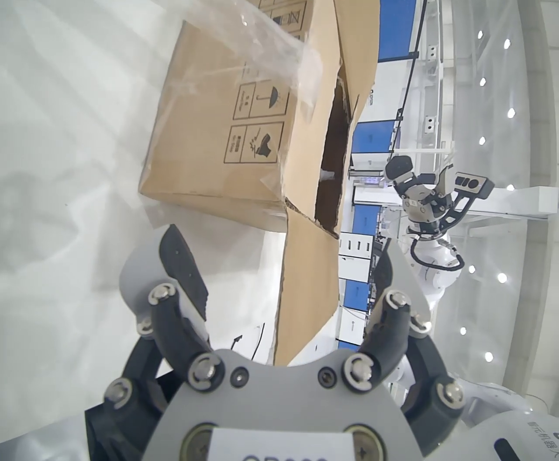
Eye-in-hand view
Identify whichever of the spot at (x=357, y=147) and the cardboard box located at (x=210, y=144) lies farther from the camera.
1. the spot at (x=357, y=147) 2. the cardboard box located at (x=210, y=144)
1. the spot at (x=357, y=147)
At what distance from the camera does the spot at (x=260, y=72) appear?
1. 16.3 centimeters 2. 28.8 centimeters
1. 16.3 centimeters
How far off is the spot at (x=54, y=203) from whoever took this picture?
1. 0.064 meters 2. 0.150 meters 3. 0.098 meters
2. 0.150 meters
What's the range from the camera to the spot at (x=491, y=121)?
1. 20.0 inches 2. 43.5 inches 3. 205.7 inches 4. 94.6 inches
3. 205.7 inches
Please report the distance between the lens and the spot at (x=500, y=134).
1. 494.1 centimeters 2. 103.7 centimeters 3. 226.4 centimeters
1. 494.1 centimeters
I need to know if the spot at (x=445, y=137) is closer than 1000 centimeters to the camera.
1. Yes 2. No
1. Yes
